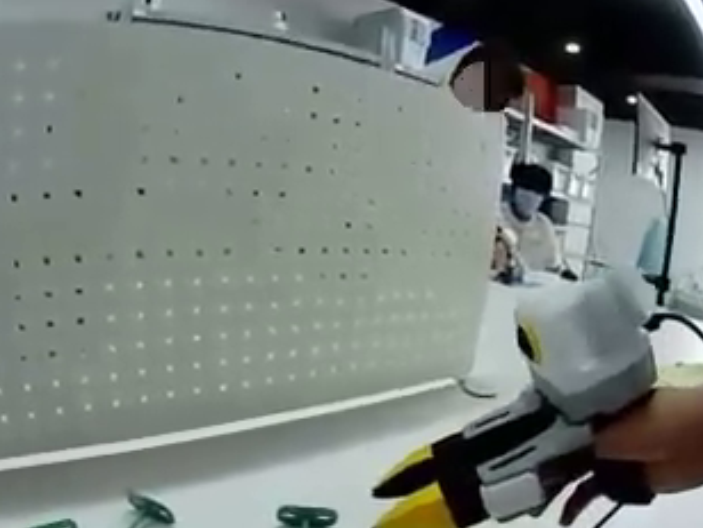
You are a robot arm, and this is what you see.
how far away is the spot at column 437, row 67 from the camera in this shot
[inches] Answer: 148.8 in
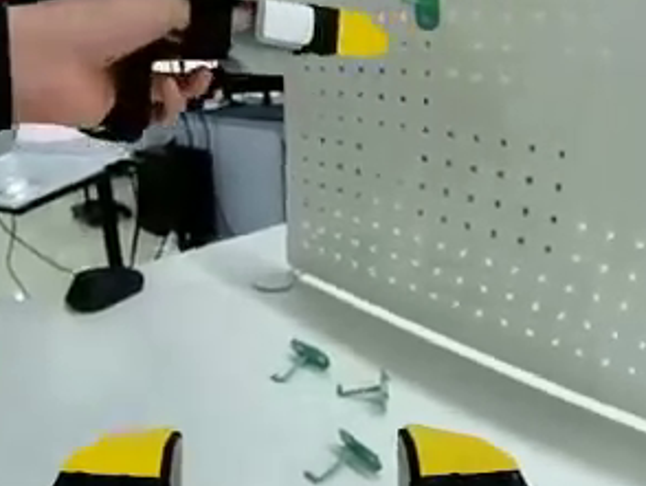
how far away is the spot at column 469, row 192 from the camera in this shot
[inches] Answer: 15.3 in
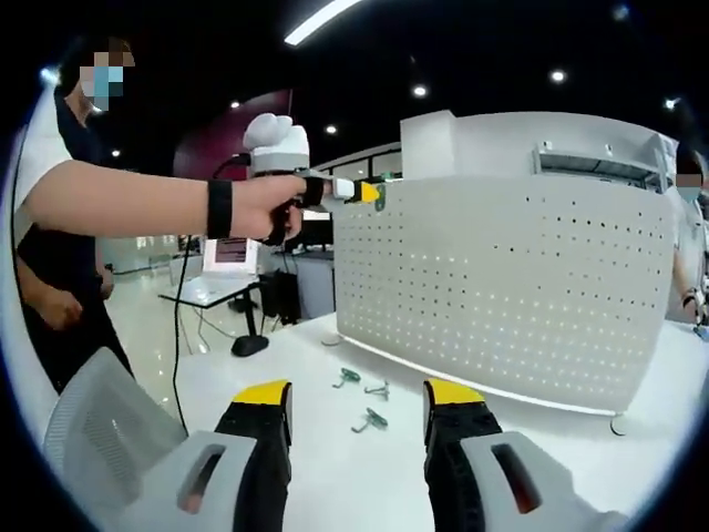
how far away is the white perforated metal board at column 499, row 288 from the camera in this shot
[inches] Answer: 12.6 in
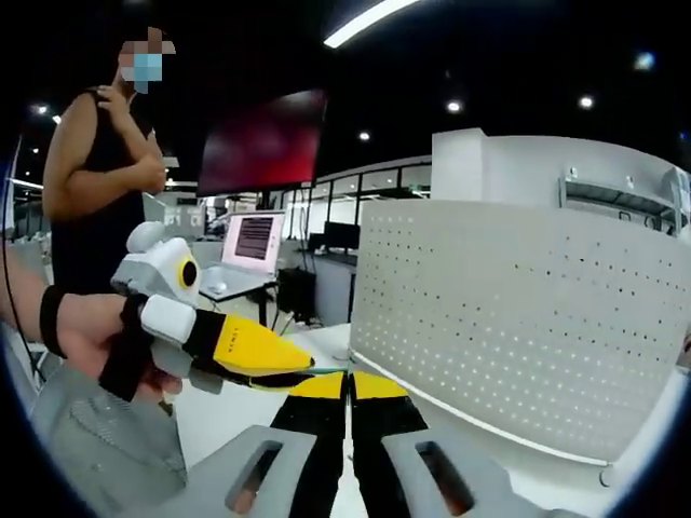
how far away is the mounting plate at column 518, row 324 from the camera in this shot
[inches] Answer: 10.2 in
